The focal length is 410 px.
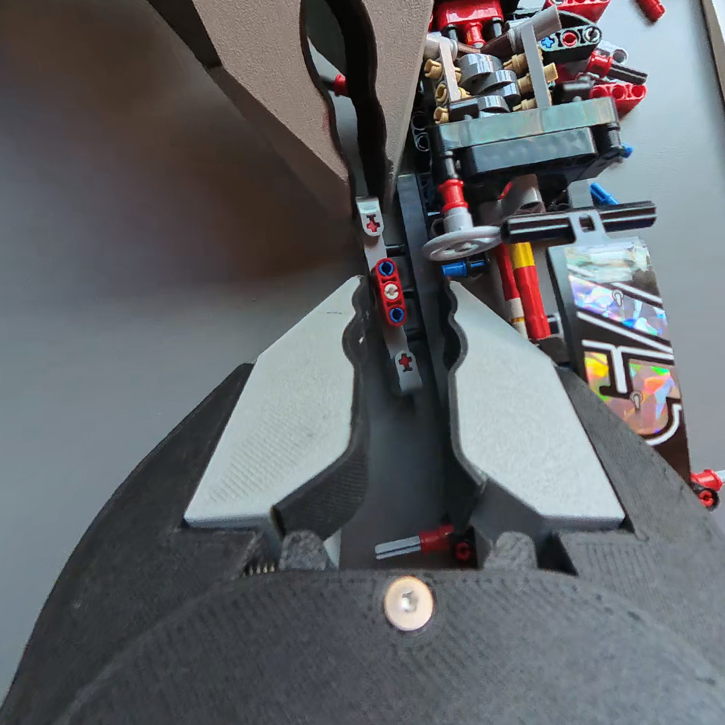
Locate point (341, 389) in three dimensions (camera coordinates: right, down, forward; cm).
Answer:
(-0.4, 0.5, 8.9)

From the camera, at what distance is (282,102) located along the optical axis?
0.333 ft

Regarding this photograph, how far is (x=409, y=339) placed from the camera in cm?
15.0

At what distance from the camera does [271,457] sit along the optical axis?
0.252 feet

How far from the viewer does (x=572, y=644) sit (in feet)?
0.155

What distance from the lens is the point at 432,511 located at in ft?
0.515

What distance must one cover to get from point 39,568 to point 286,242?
14.7cm

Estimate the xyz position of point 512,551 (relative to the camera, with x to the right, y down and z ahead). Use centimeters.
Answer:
(2.2, 2.7, 5.9)

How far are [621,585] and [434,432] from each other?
4.01 inches

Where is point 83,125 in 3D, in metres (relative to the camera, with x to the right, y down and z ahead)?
(-0.108, -0.095, 0.165)

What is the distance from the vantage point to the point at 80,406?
167 mm

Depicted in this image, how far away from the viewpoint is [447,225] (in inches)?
4.20

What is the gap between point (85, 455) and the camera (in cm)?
16.7

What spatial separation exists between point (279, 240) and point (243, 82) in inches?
2.66

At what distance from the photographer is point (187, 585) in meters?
0.061

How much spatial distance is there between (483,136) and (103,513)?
0.118 metres

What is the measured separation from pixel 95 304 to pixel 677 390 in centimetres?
19.3

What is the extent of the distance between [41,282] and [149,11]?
116 millimetres
